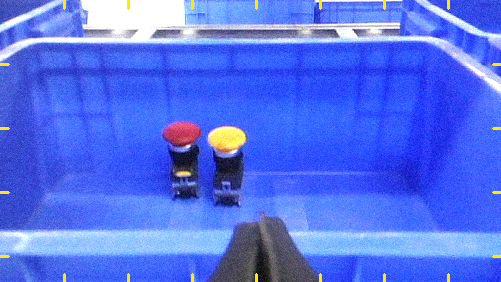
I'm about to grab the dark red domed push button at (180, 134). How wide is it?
Maybe 0.037 m.
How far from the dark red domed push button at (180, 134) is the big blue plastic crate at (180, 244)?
Roughly 0.266 m in a straight line.
